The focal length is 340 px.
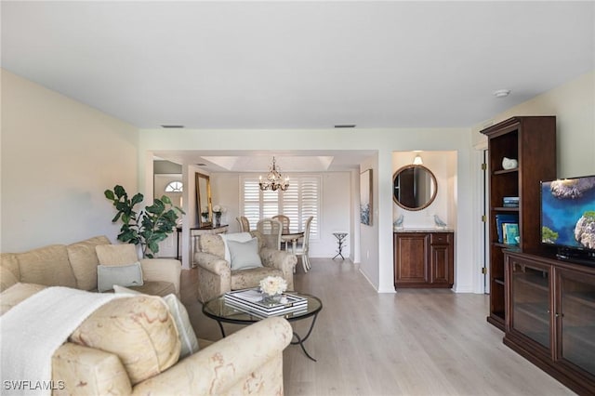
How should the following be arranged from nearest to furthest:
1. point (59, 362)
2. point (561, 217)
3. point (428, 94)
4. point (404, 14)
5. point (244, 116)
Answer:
point (59, 362)
point (404, 14)
point (561, 217)
point (428, 94)
point (244, 116)

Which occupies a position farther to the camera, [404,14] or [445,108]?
[445,108]

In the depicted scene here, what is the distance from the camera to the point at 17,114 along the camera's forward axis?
2.82m

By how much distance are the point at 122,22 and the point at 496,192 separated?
361 centimetres

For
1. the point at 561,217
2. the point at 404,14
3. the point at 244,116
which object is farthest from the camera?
the point at 244,116

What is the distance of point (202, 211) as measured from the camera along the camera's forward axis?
7.66 meters

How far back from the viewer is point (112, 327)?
3.90 ft

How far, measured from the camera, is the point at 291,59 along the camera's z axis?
2.53 meters

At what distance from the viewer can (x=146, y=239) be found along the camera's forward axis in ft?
13.6

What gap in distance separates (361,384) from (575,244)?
1.86m

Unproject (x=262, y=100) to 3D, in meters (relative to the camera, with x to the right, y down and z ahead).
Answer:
(-0.36, -1.00, 3.53)

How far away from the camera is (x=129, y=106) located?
12.4 ft

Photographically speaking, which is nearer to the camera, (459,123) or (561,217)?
(561,217)

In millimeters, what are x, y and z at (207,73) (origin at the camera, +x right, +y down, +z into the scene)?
(-733, -1015, 2803)

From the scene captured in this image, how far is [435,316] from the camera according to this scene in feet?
12.8

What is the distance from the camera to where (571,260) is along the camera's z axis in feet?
8.09

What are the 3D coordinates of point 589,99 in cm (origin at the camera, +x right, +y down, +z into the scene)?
(236, -80, 277)

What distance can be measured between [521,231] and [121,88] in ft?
12.6

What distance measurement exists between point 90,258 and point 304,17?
2.80m

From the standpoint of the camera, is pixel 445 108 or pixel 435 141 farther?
pixel 435 141

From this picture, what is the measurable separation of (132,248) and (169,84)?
67.9 inches

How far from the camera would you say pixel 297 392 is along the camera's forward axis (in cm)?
232

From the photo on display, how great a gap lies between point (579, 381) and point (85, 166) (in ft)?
15.3
